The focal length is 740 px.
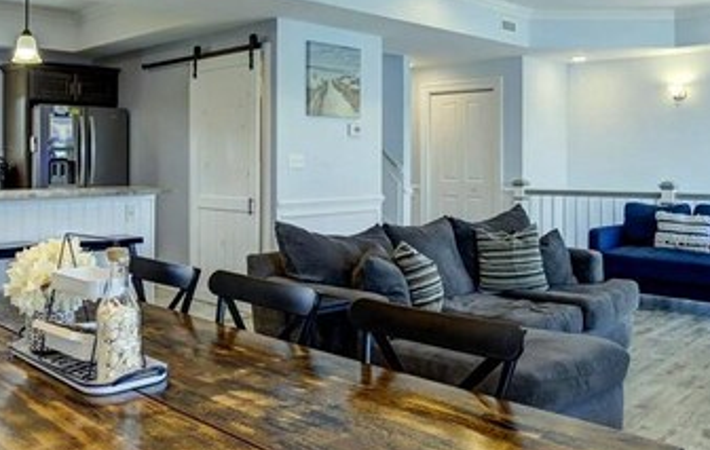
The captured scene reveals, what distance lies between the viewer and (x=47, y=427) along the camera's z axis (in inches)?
57.1

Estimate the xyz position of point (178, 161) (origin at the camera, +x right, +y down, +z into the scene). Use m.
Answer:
(-1.64, -0.59, 6.81)

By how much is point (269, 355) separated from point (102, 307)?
1.56 ft

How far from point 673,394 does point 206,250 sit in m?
3.90

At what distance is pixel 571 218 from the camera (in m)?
8.03

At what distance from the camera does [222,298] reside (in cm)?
255

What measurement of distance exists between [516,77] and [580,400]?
5.45 m

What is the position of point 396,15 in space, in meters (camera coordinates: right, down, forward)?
(0.32, -1.63, 5.68)

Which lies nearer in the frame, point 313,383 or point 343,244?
point 313,383

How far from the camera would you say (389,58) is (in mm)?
7694

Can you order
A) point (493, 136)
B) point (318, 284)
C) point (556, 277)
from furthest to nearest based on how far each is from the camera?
1. point (493, 136)
2. point (556, 277)
3. point (318, 284)

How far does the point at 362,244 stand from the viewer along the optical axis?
4112mm

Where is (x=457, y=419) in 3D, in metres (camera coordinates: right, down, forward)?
(0.21, 0.39, 1.51)

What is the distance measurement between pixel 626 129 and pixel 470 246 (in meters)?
4.25

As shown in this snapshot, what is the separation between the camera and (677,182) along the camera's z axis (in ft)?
26.0

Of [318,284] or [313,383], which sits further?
[318,284]

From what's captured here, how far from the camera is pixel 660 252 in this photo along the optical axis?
252 inches

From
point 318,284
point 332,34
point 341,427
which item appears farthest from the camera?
point 332,34

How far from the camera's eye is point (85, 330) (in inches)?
71.3

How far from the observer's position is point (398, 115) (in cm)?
783

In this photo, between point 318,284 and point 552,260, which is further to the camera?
point 552,260

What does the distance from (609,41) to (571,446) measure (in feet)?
21.5

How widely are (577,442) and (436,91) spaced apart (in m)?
7.54
